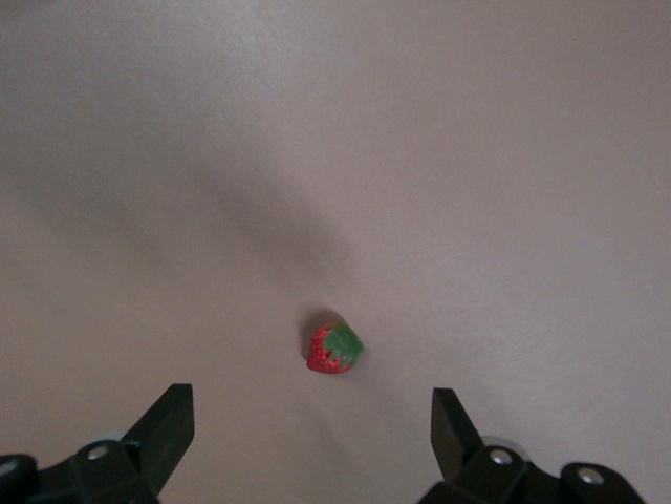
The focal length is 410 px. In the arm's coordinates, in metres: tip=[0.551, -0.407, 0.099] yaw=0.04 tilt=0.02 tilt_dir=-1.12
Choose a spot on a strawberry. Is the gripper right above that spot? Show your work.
Strawberry: at (337, 349)
Going straight down, the gripper lands at: (321, 341)
Error right in the image: about 0.010 m
Error up in the image: about -0.005 m
Image right, in the arm's axes = (cos(yaw), sin(yaw)) = (cos(0.04), sin(0.04)) = (0.999, 0.040)
Image up, in the arm's axes = (-sin(yaw), cos(yaw)) = (-0.040, 0.999)
Move = error right * image right + error up * image up = 0.010 * (0.999, 0.040) + (-0.005) * (-0.040, 0.999) = (0.010, -0.005) m
New position = tip + move = (0.551, -0.407) + (0.010, -0.005) = (0.561, -0.412) m
Length of the move = sqrt(0.010^2 + (-0.005)^2) = 0.011 m
Lined up (within 0.02 m)? 0.011 < 0.02, so yes
